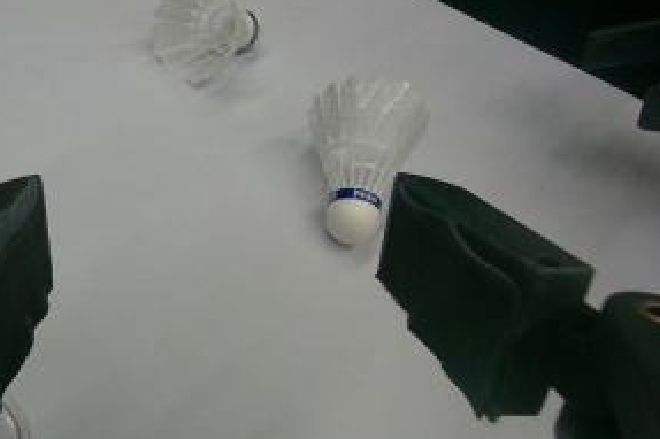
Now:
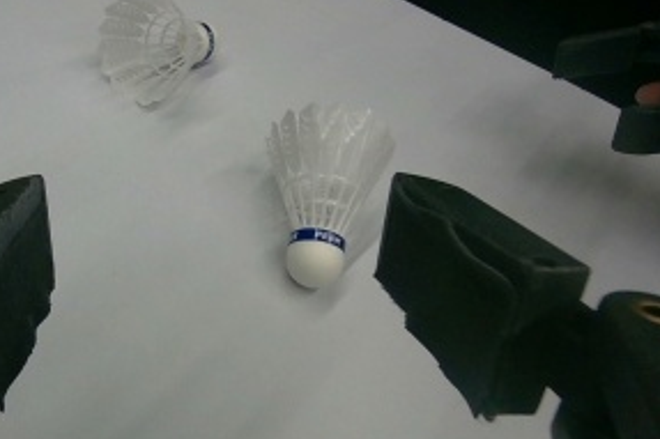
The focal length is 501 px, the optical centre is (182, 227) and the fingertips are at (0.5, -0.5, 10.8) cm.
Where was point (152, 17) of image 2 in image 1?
[203, 4]
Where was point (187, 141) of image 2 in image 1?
[232, 117]
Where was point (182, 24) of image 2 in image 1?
[232, 8]
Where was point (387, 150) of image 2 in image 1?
[422, 121]
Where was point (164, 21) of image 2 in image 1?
[213, 8]
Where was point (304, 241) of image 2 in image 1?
[343, 199]
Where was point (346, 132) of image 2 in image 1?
[384, 102]
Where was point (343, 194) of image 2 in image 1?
[381, 158]
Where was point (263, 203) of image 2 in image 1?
[303, 172]
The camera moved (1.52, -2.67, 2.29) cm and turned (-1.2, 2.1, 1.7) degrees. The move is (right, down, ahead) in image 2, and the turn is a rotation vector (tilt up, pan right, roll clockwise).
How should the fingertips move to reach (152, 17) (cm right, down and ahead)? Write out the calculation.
Match in image 1: (203, 4)
Lens distortion: small
Without the rotation = (203, 4) rotated by (1.2, -2.1, -1.7) degrees = (178, -9)
Disparity in x = 178 - 152 = 26 px
Pixels from centre = 178 - 182 = -4 px
Depth = (focal length * move right - pixels from centre * move ahead) / disparity = (501 * 1.52 - (-4) * 2.29) / 26 = (761.52 - (-9.16)) / 26 = 770.68 / 26 = 29.6 cm
Right of the camera: about -1.7 cm
Down from the camera: about -12.6 cm
From the fingertips = (right, down, depth) - fingertips = (-1.7, -12.6, 29.6) - (0.5, -0.5, 10.8) = (-2.2, -12.1, 18.8) cm
Would the fingertips close on that exact spot? no
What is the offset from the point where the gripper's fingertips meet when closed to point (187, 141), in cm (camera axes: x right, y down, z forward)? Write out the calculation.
Match in image 1: (232, 117)
Lens distortion: small
Without the rotation = (232, 117) rotated by (1.2, -2.1, -1.7) degrees = (210, 105)
Disparity in y = 105 - 141 = -36 px
Pixels from centre = 105 - 227 = -122 px
Depth = (focal length * move down - pixels from centre * move ahead) / disparity = (501 * (-2.67) - (-122) * 2.29) / (-36) = (-1337.67 - (-279.38)) / (-36) = -1058.29 / (-36) = 29.4 cm
Right of the camera = (x - centre x) * depth / focal length = (187 - 182) * 29.4 / 501 = 0.3 cm
Down from the camera = (y - centre y) * depth / focal length = (141 - 227) * 29.4 / 501 = -5.0 cm
From the fingertips = (right, down, depth) - fingertips = (0.3, -5.0, 29.4) - (0.5, -0.5, 10.8) = (-0.2, -4.5, 18.6) cm
Would the fingertips close on that exact spot? no
